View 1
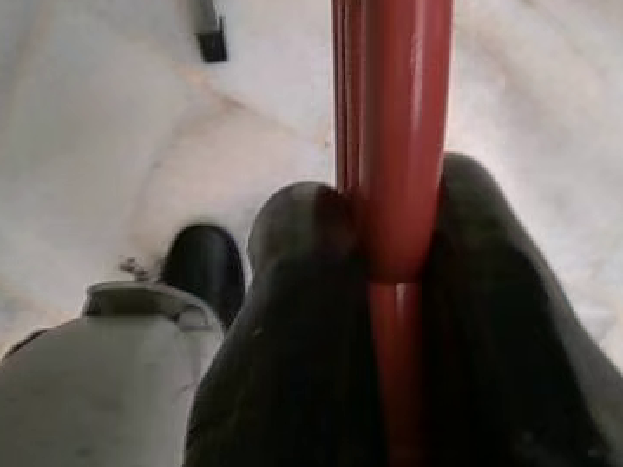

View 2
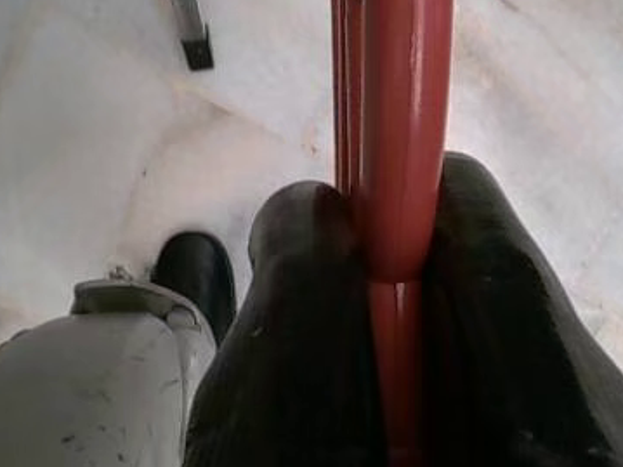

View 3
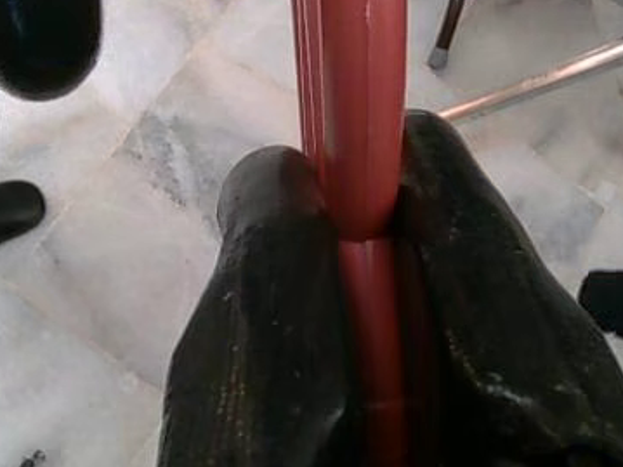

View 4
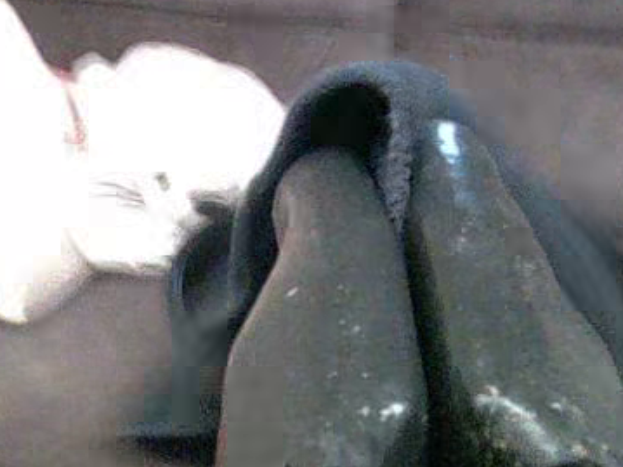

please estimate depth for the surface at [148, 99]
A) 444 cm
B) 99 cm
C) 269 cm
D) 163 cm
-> B
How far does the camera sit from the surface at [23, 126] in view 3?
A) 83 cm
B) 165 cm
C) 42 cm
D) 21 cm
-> A
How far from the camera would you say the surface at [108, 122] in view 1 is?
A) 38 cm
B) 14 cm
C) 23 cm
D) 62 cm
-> D
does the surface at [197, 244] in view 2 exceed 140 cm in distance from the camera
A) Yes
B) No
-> B
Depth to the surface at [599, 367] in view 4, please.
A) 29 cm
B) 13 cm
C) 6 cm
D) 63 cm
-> C
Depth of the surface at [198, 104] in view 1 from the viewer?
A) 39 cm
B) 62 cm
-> B
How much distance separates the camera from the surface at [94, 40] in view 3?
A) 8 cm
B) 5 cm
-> A
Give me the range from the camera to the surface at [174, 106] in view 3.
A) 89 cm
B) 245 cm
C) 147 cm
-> A
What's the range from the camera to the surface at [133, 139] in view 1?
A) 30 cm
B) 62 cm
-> B
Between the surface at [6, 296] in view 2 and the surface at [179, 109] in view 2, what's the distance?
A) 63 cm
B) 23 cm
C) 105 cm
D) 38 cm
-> B
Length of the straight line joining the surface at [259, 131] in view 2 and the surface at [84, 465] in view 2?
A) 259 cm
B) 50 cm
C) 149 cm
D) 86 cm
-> B
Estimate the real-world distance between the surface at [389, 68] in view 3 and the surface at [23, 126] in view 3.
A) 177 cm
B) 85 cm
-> B
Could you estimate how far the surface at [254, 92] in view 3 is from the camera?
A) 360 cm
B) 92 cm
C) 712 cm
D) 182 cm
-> B
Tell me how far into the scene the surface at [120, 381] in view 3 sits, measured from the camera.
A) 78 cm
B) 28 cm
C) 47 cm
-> A
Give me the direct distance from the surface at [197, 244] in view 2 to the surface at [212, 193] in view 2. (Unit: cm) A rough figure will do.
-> 5 cm.
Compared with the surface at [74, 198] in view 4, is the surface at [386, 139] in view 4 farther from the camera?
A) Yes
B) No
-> B
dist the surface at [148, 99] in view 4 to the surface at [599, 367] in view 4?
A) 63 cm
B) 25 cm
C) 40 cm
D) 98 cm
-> D
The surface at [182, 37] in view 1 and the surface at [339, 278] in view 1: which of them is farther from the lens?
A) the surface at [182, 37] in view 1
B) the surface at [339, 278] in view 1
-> A
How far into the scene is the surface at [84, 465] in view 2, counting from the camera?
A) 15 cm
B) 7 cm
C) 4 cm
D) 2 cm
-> A
